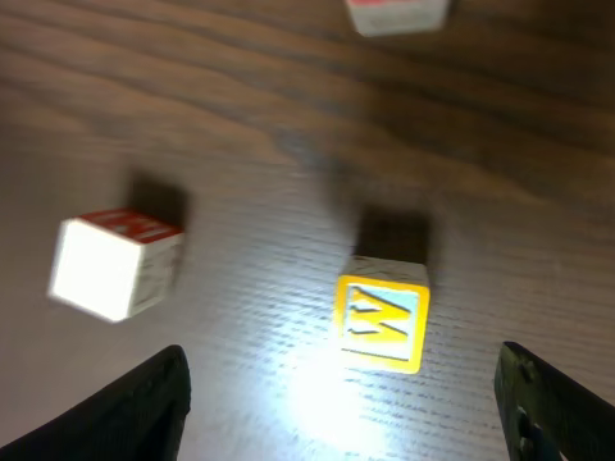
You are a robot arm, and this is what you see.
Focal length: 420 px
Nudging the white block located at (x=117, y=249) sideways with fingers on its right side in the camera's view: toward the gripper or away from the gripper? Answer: away from the gripper
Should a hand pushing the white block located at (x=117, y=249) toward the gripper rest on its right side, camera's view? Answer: no
